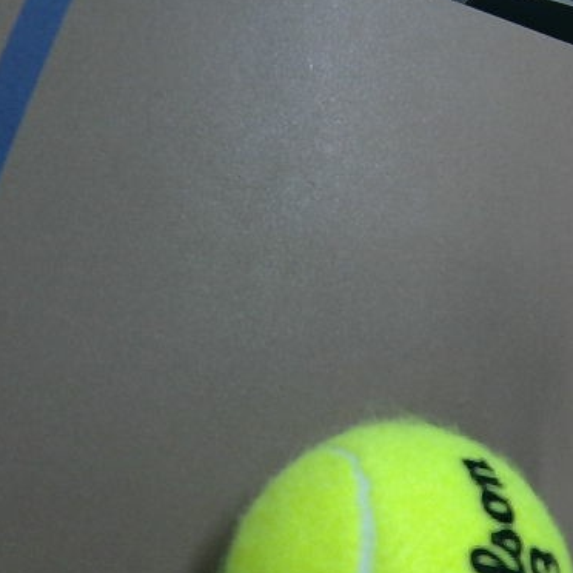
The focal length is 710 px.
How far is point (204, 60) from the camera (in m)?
0.192
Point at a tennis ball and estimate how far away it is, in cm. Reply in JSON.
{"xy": [399, 513], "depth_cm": 12.0}
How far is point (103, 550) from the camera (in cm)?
15.6
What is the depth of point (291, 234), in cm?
18.7
